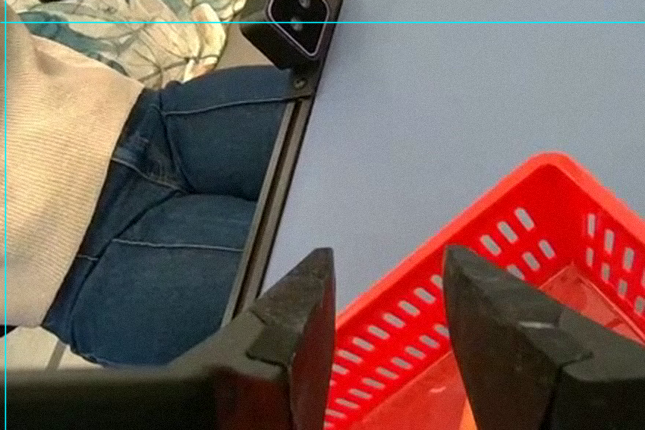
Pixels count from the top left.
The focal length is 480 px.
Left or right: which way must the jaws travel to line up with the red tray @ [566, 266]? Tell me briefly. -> Hmm, right.
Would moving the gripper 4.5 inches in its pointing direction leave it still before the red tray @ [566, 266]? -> no
